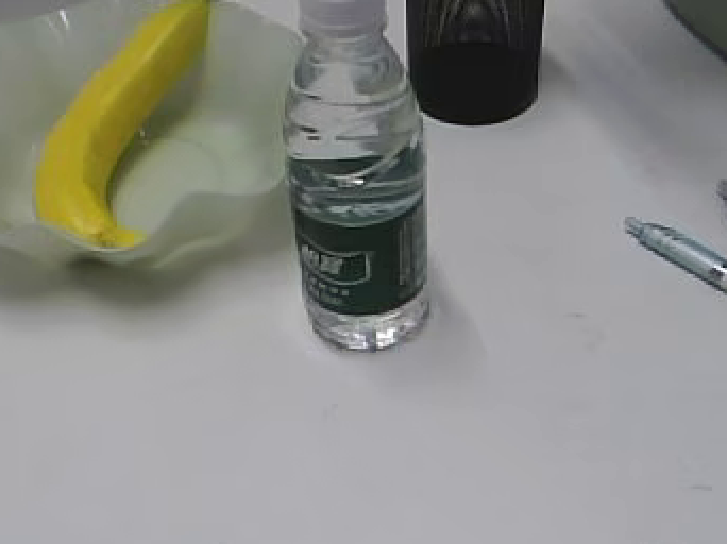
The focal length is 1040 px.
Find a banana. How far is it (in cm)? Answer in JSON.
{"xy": [88, 141], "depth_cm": 54.2}
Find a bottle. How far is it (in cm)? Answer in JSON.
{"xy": [351, 120], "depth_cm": 39.7}
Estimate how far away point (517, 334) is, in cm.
48.8
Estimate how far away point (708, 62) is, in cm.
63.7
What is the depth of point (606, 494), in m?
0.427
